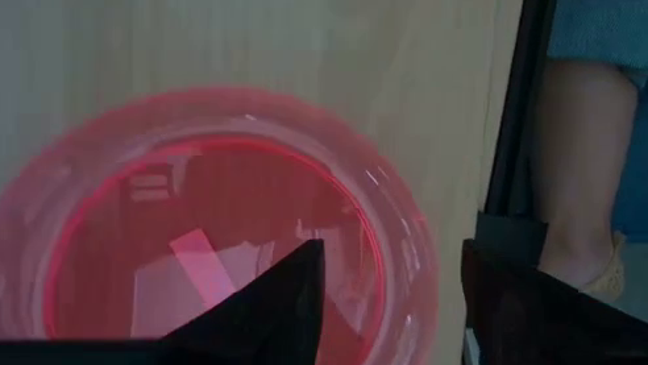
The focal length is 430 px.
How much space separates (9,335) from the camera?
0.503ft

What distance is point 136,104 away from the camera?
153 mm

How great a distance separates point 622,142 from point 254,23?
15.85 inches

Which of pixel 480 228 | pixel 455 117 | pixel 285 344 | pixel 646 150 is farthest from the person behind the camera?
pixel 646 150

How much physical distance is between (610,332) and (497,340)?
0.087 feet

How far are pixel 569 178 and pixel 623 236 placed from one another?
12.7cm

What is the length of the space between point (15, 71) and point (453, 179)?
0.532 feet

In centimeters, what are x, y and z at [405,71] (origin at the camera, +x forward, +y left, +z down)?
(16.9, -3.3, -4.4)

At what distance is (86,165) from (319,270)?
103 mm

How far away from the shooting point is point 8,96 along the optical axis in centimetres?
14.6

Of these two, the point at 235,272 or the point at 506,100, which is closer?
the point at 235,272

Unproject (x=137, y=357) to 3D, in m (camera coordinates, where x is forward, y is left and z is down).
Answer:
(0.035, 0.015, 0.014)

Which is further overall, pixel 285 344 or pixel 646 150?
pixel 646 150

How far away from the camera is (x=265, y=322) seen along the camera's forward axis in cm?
6.4

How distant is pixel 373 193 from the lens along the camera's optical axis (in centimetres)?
17.3

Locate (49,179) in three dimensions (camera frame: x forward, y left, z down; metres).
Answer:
(0.151, 0.092, -0.001)

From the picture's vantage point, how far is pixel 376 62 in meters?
0.17

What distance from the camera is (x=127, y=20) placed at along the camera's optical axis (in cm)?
14.9

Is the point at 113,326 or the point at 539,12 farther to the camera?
the point at 539,12

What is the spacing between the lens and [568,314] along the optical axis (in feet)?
0.21

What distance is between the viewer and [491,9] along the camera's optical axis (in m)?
0.17

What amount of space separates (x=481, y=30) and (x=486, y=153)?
0.244ft

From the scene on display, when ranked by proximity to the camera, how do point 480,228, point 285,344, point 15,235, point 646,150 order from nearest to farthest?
point 285,344
point 15,235
point 480,228
point 646,150
